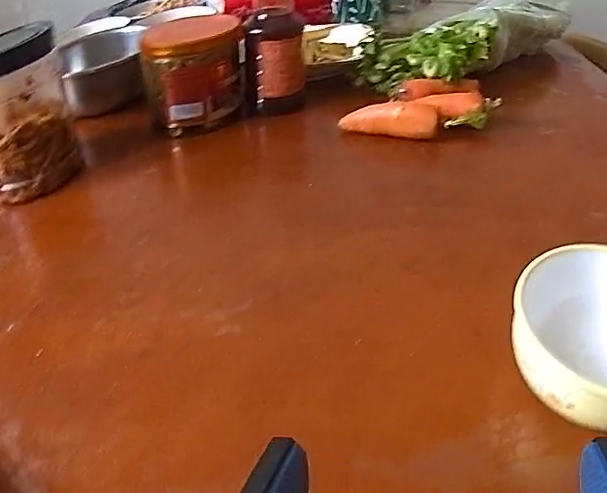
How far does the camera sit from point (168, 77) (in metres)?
0.483

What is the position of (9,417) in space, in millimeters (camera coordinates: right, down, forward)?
(-176, 89, 275)

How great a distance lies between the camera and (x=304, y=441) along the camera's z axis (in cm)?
25.3

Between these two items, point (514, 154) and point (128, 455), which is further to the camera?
point (514, 154)

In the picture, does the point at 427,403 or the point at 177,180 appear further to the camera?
the point at 177,180

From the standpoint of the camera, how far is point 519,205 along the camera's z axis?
1.307 ft

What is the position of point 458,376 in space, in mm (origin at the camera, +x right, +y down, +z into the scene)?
(81, 69, 276)

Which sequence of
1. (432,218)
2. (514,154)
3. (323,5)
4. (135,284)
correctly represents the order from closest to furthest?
(135,284) → (432,218) → (514,154) → (323,5)

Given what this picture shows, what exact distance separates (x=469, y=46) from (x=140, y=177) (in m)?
0.361

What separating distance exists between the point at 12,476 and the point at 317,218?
264 millimetres

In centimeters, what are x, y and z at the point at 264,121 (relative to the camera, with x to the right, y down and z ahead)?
(-4.1, -12.2, 53.0)

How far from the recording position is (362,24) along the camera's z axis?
26.87 inches

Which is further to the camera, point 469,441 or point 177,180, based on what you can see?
point 177,180

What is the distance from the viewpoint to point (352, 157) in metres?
0.464

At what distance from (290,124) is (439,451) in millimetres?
358

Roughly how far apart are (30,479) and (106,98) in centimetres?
42.7

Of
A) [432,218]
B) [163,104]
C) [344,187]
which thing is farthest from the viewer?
[163,104]

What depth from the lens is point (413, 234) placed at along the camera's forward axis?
0.374 m

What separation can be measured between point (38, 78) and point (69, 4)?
2.941ft

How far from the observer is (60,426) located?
269mm

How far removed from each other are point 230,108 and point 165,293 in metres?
0.239

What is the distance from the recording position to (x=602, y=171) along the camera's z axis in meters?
0.441

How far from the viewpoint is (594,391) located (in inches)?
8.08
